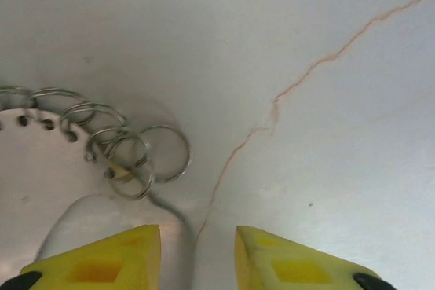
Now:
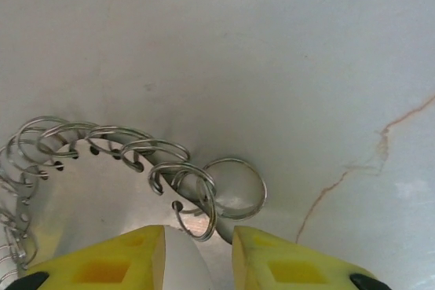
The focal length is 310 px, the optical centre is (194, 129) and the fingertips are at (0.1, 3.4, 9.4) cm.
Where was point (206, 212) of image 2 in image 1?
[137, 178]
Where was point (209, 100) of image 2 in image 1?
[145, 71]
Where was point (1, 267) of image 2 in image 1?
out of view
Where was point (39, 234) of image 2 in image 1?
out of view
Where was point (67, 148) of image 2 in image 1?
out of view
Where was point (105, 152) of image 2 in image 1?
[34, 123]
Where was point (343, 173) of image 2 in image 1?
[248, 134]
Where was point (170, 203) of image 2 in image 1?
[103, 171]
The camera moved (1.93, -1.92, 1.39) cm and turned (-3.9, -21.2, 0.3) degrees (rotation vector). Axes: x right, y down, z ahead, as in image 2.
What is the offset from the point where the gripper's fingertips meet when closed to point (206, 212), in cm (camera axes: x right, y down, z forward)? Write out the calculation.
In image 1: (137, 178)
Lens distortion: small
Without the rotation = (137, 178) rotated by (3.9, 21.2, -0.3) degrees = (253, 156)
Parallax in y = 156 − 212 = -56 px
Pixels from centre = 156 − 129 = 27 px
Depth = (focal length × move down − pixels from centre × move ahead) ÷ parallax = (310 × (-1.92) − 27 × 1.39) ÷ (-56) = (-595.2 − 37.53) ÷ (-56) = -632.73 ÷ (-56) = 11.3 cm
Right of the camera = (x − centre x) × depth ÷ focal length = (206 − 194) × 11.3 ÷ 310 = 0.4 cm
Down from the camera = (y − centre y) × depth ÷ focal length = (212 − 129) × 11.3 ÷ 310 = 3.0 cm
From the fingertips = (right, down, depth) − fingertips = (0.4, 3.0, 11.3) − (0.1, 3.4, 9.4) = (0.3, -0.4, 1.9) cm
Between the fingers? no
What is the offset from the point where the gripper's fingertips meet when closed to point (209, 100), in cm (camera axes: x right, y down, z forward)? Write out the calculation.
In image 1: (145, 71)
Lens distortion: small
Without the rotation = (145, 71) rotated by (3.9, 21.2, -0.3) degrees = (261, 48)
Parallax in x = 261 − 209 = 52 px
Pixels from centre = 261 − 194 = 67 px
Depth = (focal length × move right − pixels from centre × move ahead) ÷ parallax = (310 × 1.93 − 67 × 1.39) ÷ 52 = (598.3 − 93.13) ÷ 52 = 505.17 ÷ 52 = 9.7 cm
Right of the camera = (x − centre x) × depth ÷ focal length = (209 − 194) × 9.7 ÷ 310 = 0.5 cm
Down from the camera = (y − centre y) × depth ÷ focal length = (100 − 129) × 9.7 ÷ 310 = -0.9 cm
From the fingertips = (right, down, depth) − fingertips = (0.5, -0.9, 9.7) − (0.1, 3.4, 9.4) = (0.4, -4.3, 0.3) cm
Between the fingers? no
